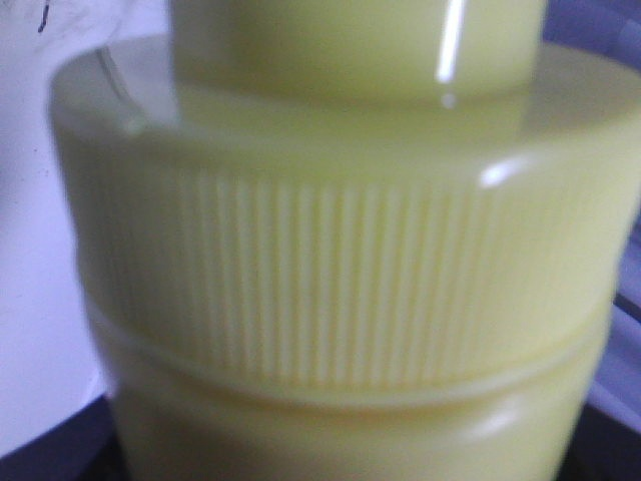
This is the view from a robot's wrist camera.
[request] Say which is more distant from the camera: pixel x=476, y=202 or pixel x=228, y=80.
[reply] pixel x=228, y=80
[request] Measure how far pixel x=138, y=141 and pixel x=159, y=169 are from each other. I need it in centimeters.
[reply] 1.5
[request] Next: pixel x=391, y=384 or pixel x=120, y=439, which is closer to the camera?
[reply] pixel x=120, y=439
